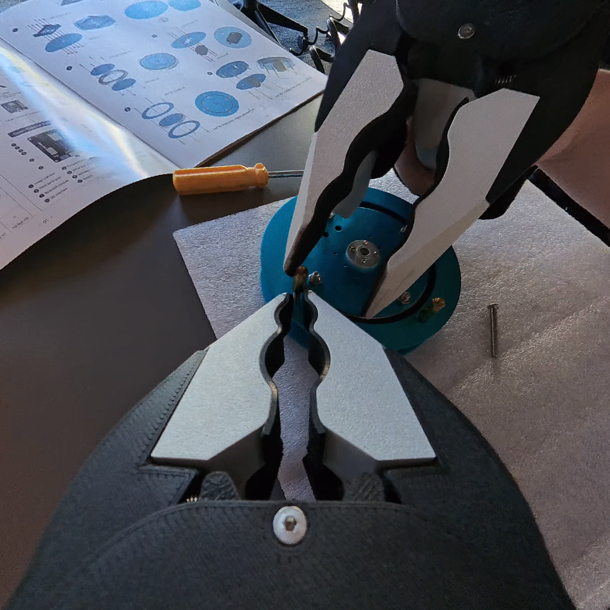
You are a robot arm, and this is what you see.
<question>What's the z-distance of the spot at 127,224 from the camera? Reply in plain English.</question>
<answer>The image puts the spot at 127,224 at a depth of 0.207 meters.</answer>
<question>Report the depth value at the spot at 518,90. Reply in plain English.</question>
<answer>From where the picture was taken, the spot at 518,90 is about 0.116 meters away.</answer>
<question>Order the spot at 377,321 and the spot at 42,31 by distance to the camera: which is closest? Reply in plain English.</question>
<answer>Depth-wise, of the spot at 377,321 and the spot at 42,31, the nearer is the spot at 377,321.</answer>
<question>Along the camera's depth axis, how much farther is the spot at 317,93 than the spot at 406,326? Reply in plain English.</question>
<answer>In this image, the spot at 317,93 is behind the spot at 406,326 by roughly 0.159 meters.</answer>
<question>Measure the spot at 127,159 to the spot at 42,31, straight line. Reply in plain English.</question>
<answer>The direct distance between the spot at 127,159 and the spot at 42,31 works out to 0.216 meters.</answer>
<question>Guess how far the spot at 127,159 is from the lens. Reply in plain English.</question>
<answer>The spot at 127,159 has a depth from the camera of 0.221 meters.</answer>
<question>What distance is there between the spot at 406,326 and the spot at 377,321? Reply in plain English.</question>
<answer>The spot at 377,321 lies at a distance from the spot at 406,326 of about 0.016 meters.</answer>
